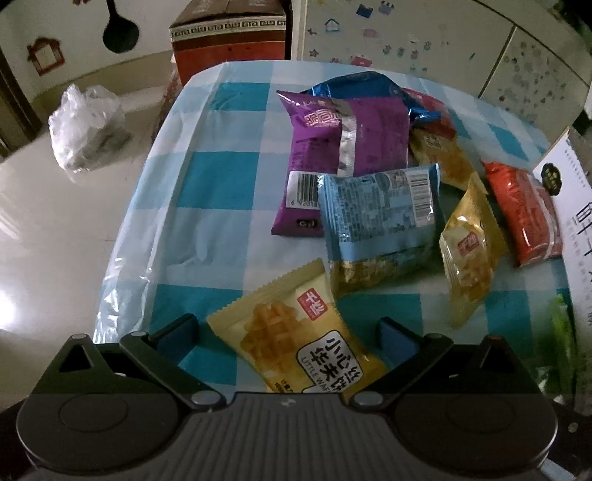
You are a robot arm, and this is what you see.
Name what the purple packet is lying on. A checked tablecloth
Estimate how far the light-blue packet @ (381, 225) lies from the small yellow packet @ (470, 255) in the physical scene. 2.3 in.
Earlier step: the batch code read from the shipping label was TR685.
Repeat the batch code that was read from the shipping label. The batch code read from the shipping label was TR685.
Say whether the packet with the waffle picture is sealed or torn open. Sealed
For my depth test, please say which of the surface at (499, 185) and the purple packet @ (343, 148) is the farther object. The surface at (499, 185).
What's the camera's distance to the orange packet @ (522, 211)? 6.3 in.
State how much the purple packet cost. The photo doesn't show the purple packet's price, so I can't tell.
